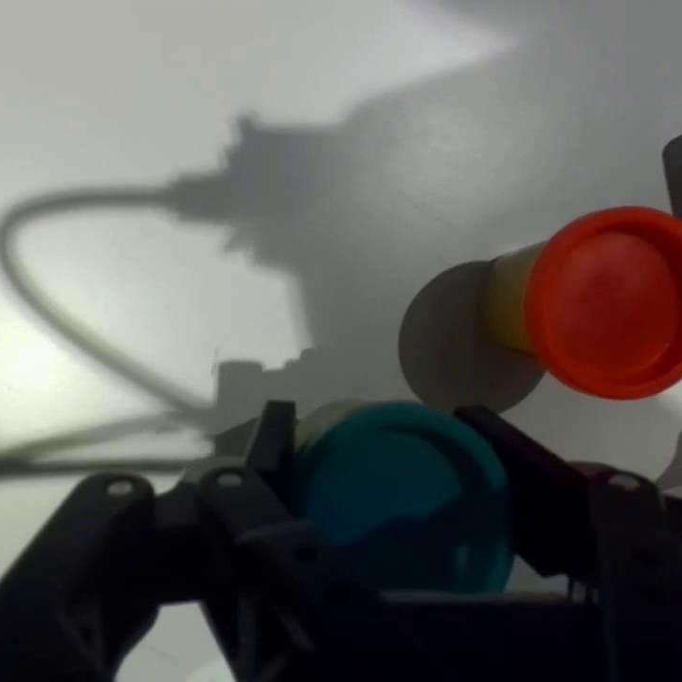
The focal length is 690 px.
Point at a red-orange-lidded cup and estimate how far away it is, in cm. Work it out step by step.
Position in the image: (601, 299)
Endpoints: (566, 226), (648, 395)
Size in pixels = sqrt((648 - 566)^2 + (395 - 226)^2) = 188 px
Physical size: about 5.1 cm
Depth = focal length * physical size / size in pixels = 690 * 5.1 / 188 = 18.7 cm
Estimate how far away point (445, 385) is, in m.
0.240
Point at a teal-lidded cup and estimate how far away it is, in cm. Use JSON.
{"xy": [400, 476], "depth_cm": 14.0}
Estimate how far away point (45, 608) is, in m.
0.091
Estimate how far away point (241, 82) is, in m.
0.224
